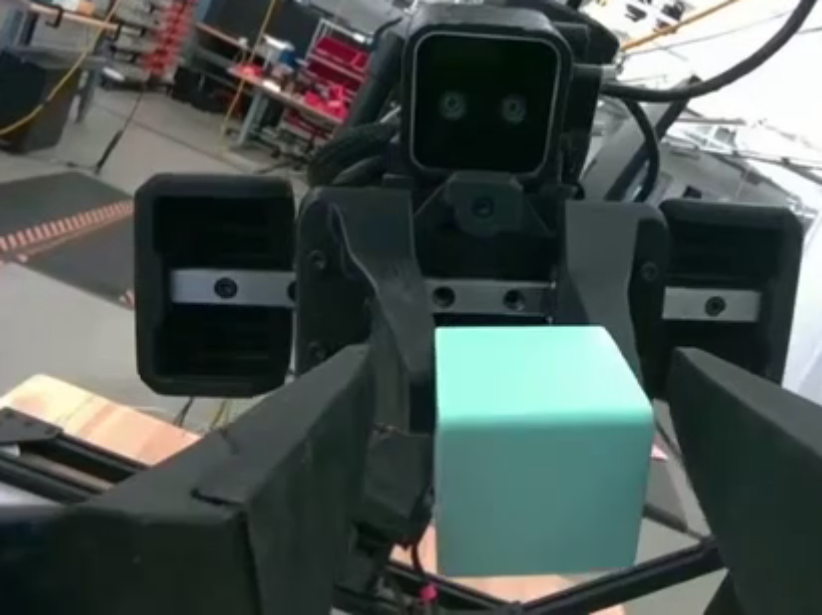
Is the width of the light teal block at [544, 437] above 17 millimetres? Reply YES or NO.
YES
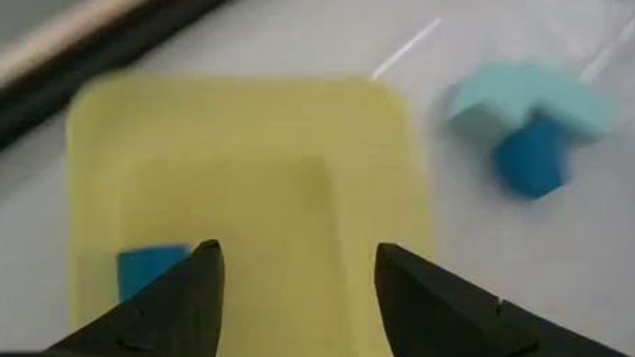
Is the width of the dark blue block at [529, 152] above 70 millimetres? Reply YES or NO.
NO
